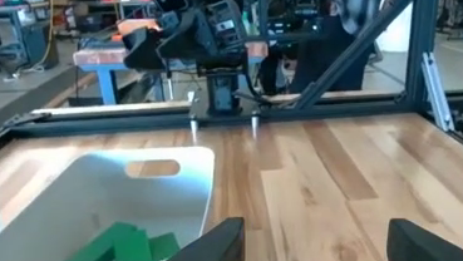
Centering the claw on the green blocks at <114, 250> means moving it 6.8 inches to the left and 5.8 inches down.
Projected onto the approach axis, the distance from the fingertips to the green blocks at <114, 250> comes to 9.2 inches.
